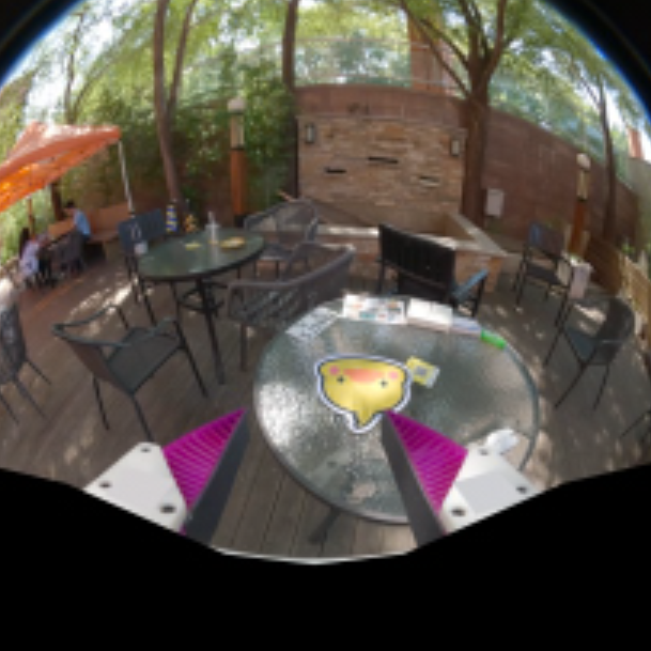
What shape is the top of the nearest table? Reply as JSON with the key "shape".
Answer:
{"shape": "round"}
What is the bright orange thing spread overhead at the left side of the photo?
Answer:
A canopy or large umbrella
Looking at this photo, would you say the point at (187, 376) is nearer to the camera than the point at (145, 210)? Answer yes or no.
Answer:
yes
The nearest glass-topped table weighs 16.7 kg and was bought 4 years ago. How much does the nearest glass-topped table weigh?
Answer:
16.7 kg
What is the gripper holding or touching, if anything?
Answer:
The gripper doesn't appear to be holding anything; its jaws are open.
